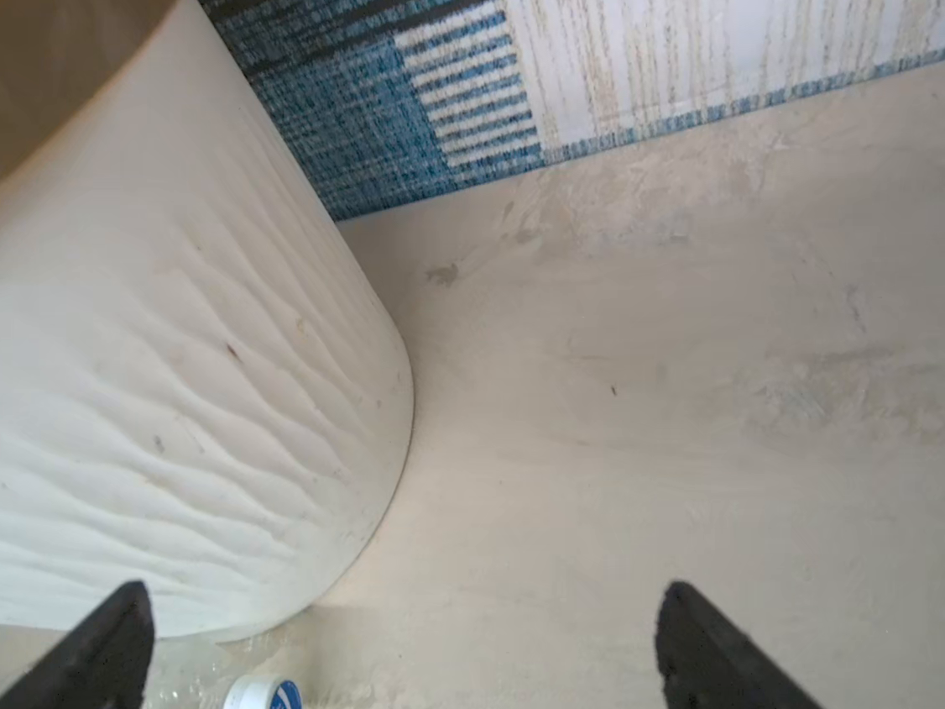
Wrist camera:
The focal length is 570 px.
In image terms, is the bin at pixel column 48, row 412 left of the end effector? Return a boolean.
true
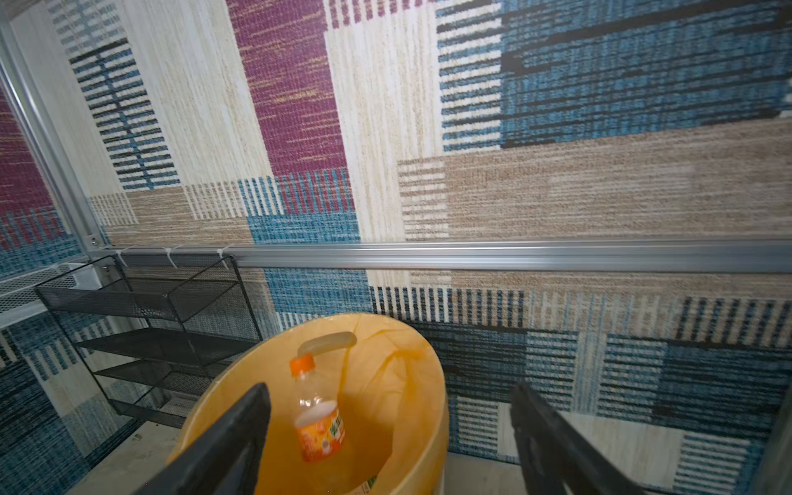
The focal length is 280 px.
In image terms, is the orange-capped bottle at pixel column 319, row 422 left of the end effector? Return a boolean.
true
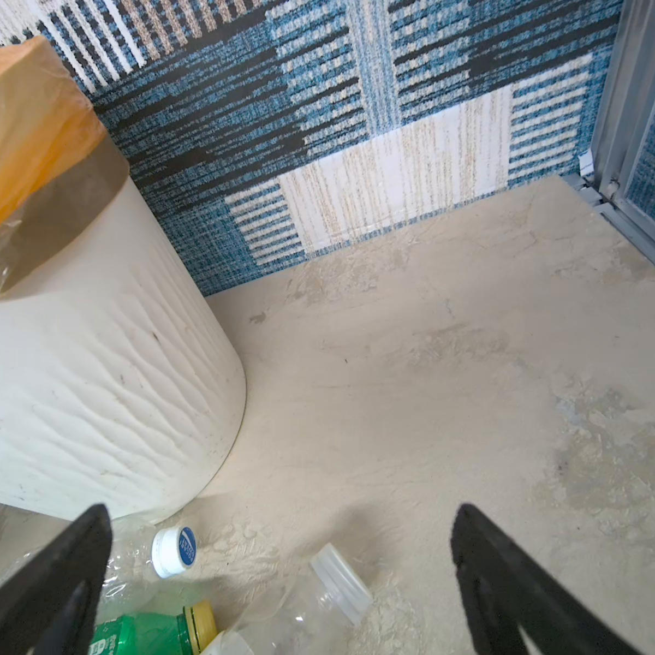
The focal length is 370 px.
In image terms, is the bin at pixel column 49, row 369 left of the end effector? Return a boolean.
true
